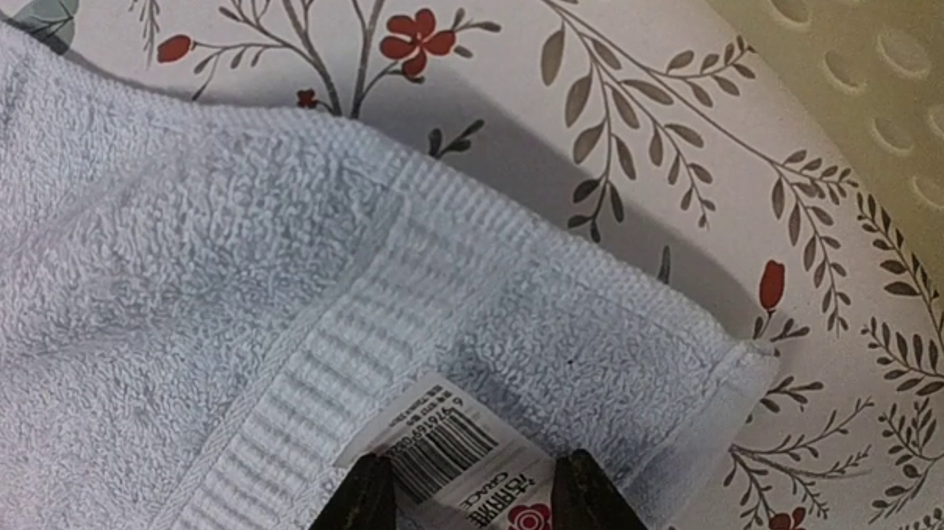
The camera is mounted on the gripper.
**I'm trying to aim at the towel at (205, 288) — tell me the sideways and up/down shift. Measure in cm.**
left 5.1, then up 3.3

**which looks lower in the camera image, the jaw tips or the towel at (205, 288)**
the jaw tips

